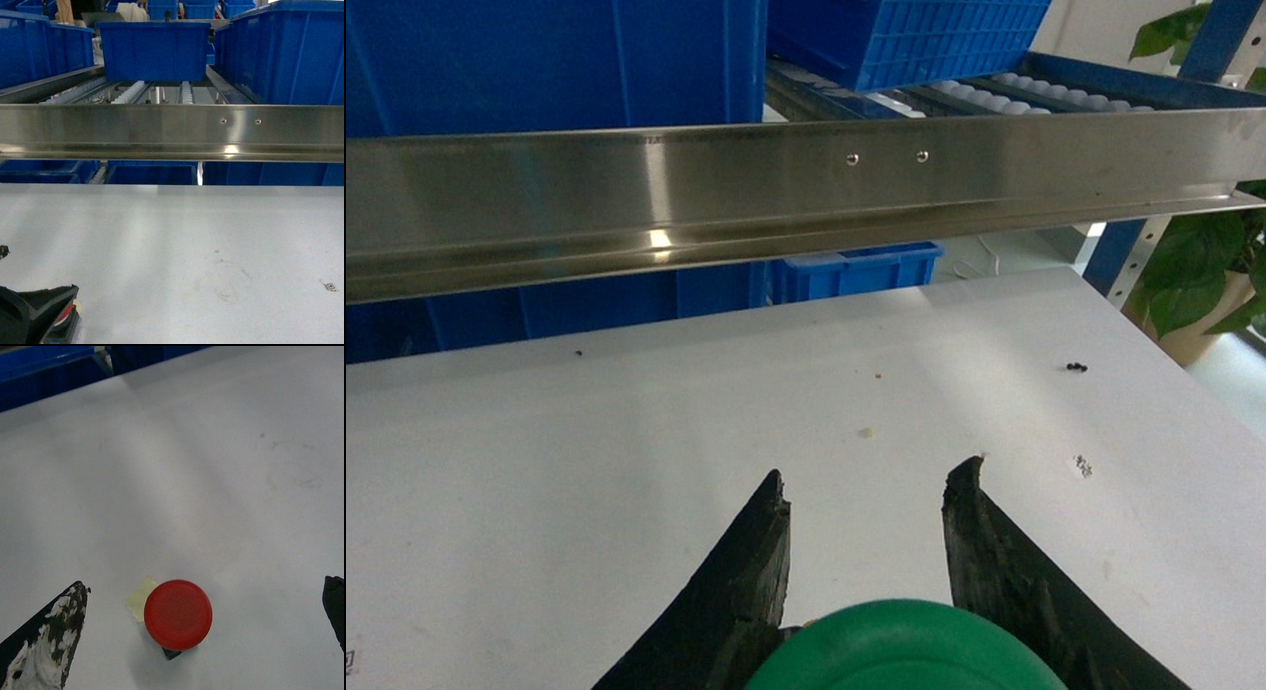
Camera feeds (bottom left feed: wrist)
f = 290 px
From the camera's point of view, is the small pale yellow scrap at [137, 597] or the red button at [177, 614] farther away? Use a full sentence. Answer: In terms of distance to the camera, between the red button at [177, 614] and the small pale yellow scrap at [137, 597] the larger belongs to the small pale yellow scrap.
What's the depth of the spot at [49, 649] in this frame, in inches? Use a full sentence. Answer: Relative to the camera, the spot at [49, 649] sits at a depth of 3.0 inches.
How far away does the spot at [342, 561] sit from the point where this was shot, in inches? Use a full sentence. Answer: The spot at [342, 561] is at a depth of 9.6 inches.
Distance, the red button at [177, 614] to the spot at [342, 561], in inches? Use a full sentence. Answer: A straight line from the red button at [177, 614] to the spot at [342, 561] would be 6.8 inches long.
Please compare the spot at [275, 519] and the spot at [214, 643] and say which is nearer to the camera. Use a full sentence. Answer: In the depth comparison of the spot at [275, 519] and the spot at [214, 643], the closer one is the spot at [214, 643].
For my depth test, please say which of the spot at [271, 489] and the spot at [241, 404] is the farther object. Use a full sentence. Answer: Between the spot at [271, 489] and the spot at [241, 404], the greater distance from the camera belongs to the spot at [241, 404].
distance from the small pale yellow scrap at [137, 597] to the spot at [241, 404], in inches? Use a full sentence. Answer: The vector from the small pale yellow scrap at [137, 597] to the spot at [241, 404] has a length of 10.1 inches.
